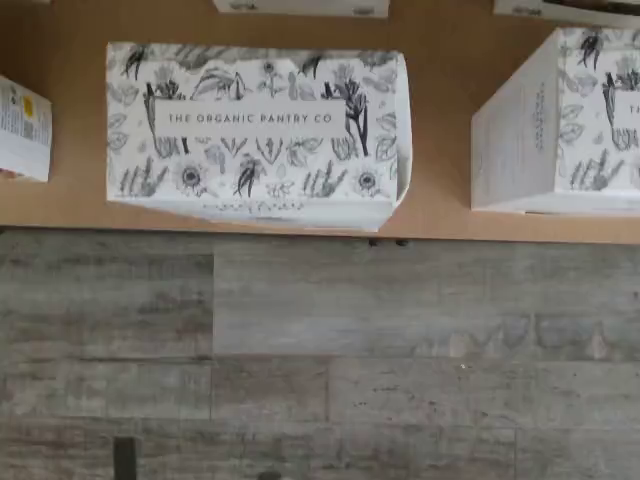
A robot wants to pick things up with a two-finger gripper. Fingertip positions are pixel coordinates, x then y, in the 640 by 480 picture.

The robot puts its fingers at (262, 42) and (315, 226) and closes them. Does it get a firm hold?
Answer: Yes

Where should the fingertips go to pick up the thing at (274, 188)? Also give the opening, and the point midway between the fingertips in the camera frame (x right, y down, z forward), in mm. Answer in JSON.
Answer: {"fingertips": [[265, 230], [266, 39]], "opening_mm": 83, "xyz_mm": [-27, -51, 265]}

